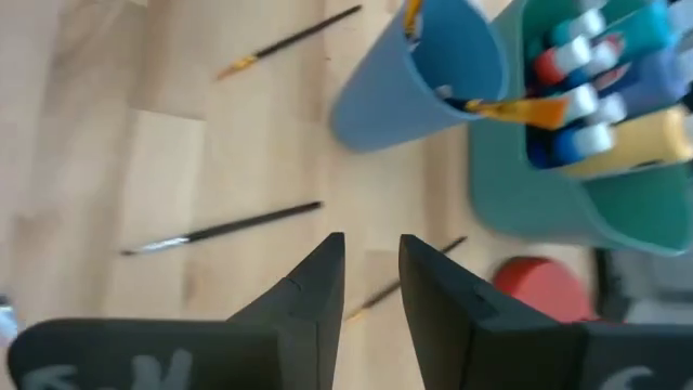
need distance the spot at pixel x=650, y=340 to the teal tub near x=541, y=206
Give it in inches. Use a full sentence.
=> The distance of the spot at pixel x=650, y=340 from the teal tub near x=541, y=206 is about 11.3 in.
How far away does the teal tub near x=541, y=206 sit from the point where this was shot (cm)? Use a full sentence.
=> The teal tub near x=541, y=206 has a depth from the camera of 29.0 cm.
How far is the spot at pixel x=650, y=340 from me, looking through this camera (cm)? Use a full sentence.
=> From the lens, the spot at pixel x=650, y=340 is about 3.5 cm away.
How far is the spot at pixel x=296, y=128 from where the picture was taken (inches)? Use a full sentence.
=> The spot at pixel x=296, y=128 appears at a camera distance of 11.3 in.
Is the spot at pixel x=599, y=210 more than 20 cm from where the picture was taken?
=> Yep.
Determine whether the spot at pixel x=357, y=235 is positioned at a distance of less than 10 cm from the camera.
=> Nope.
